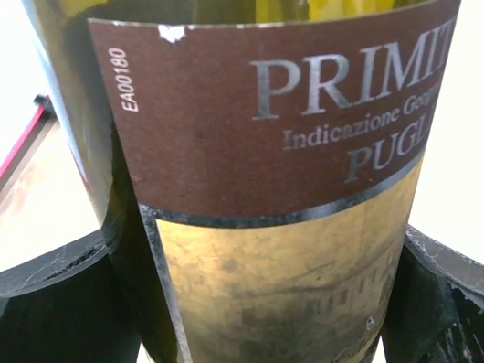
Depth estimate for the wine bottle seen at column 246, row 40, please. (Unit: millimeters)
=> 42mm
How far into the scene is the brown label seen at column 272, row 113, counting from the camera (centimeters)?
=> 4.7cm
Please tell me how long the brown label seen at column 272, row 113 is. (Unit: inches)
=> 1.8in
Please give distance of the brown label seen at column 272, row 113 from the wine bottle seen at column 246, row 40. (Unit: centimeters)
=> 0.9cm
